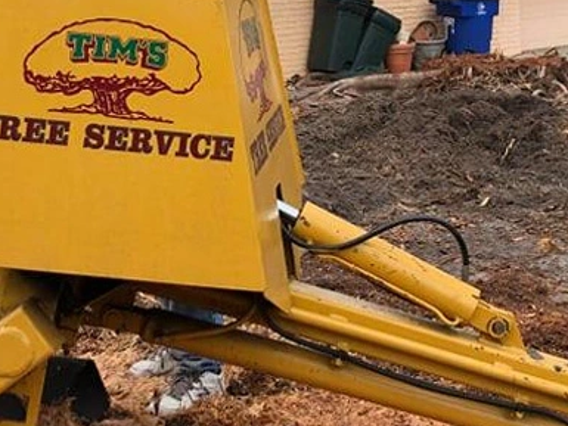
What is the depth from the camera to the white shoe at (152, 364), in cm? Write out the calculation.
Opposite edges: (129, 366), (180, 367)
Physical span across the line of sight ≈ 19.9 cm
Span in pixels = sqrt((180 - 129)^2 + (367 - 366)^2) = 51 px
Focal length ≈ 1290 px
Distance from the camera = focal length * physical span / span in pixels = 1290 * 19.9 / 51 = 503.4 cm
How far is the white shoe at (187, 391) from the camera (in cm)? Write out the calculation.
Opposite edges: (147, 409), (222, 373)
Physical span across the line of sight ≈ 30.0 cm
Span in pixels = sqrt((222 - 147)^2 + (409 - 373)^2) = 83 px
Distance from the camera = focal length * physical span / span in pixels = 1290 * 30.0 / 83 = 466.3 cm
